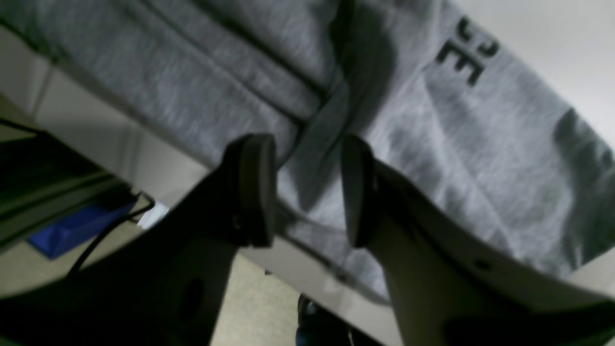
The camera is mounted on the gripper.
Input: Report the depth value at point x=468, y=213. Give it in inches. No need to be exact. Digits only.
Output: 9
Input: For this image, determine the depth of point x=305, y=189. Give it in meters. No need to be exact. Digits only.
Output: 0.19
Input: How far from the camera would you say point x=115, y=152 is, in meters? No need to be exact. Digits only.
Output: 0.18
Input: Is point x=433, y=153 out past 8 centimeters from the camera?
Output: yes
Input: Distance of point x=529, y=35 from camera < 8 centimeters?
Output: no
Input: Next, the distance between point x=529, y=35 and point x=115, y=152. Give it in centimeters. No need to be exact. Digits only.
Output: 32
